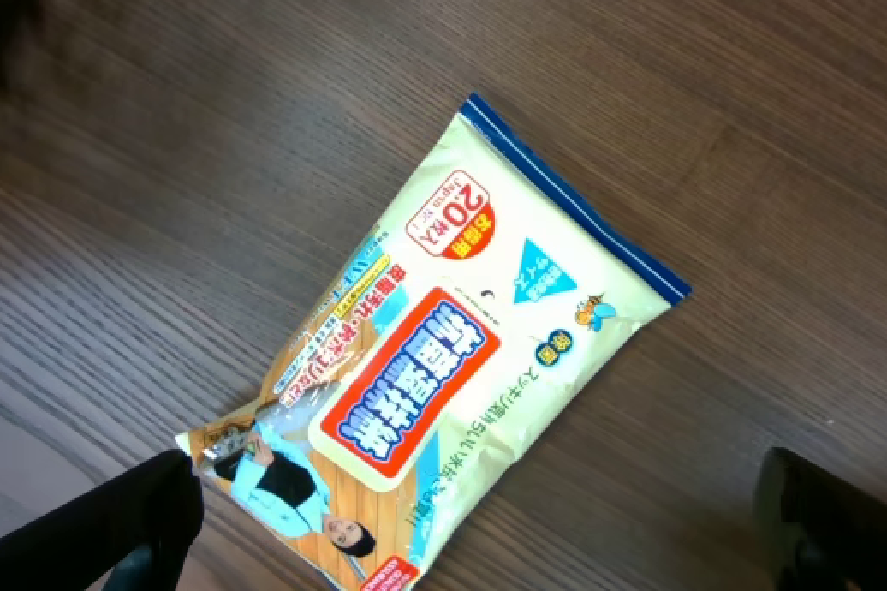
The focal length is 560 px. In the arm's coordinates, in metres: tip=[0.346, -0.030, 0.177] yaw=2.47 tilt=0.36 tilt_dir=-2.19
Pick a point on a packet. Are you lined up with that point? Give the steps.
Packet: pixel (490, 293)
Spot straight below the gripper: (480, 323)
Error right in the picture ≈ 0.004 m
Error up in the picture ≈ 0.014 m
Picture right, in the arm's axes = (cos(yaw), sin(yaw)) = (cos(2.47), sin(2.47)) = (-0.783, 0.622)
Picture up, in the arm's axes = (-sin(yaw), cos(yaw)) = (-0.622, -0.783)
Move = error right * picture right + error up * picture up = 0.004 * (-0.783, 0.622) + 0.014 * (-0.622, -0.783) = (-0.012, -0.008) m
Goal = tip + move = (0.346, -0.030) + (-0.012, -0.008) = (0.334, -0.038) m
Distance to move = sqrt((-0.012)^2 + (-0.008)^2) = 0.014 m
Lined up (within 0.02 m)? 0.014 < 0.02, so yes
